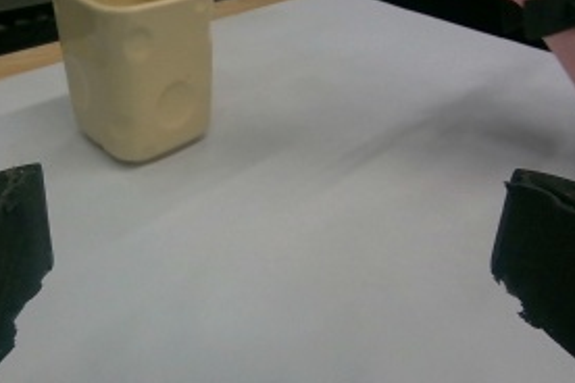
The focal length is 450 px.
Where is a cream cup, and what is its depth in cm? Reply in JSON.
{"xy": [134, 59], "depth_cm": 26.1}
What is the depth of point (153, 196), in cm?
29.0
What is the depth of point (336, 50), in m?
0.491
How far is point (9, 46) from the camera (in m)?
1.908
